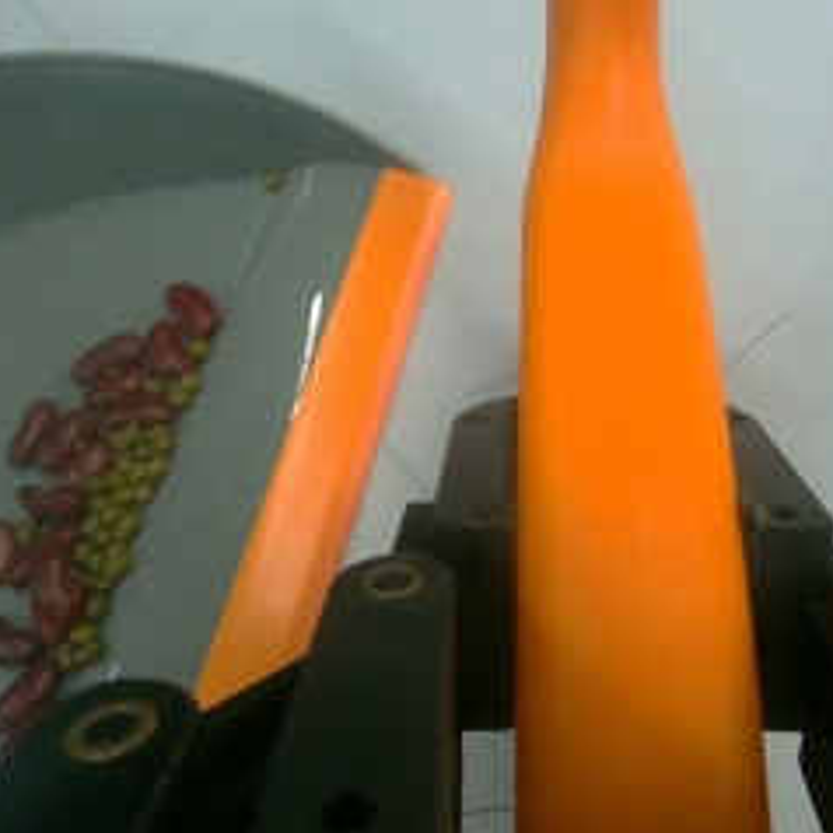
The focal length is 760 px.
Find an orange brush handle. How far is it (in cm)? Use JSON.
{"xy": [638, 684], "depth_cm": 6.9}
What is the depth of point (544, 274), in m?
0.092
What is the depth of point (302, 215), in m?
0.188
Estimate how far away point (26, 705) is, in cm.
14.3
